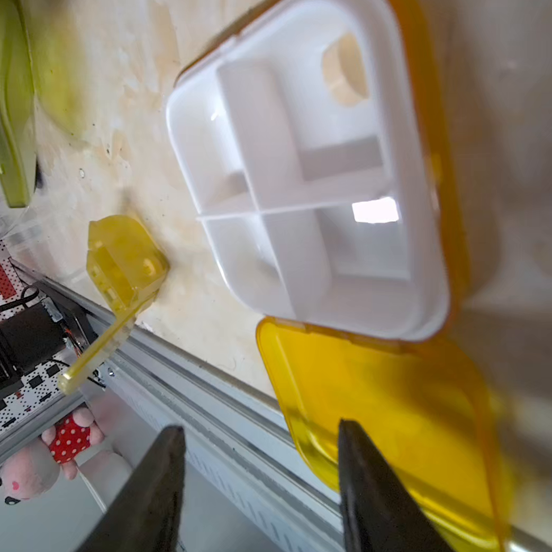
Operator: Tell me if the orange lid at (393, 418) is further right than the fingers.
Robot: yep
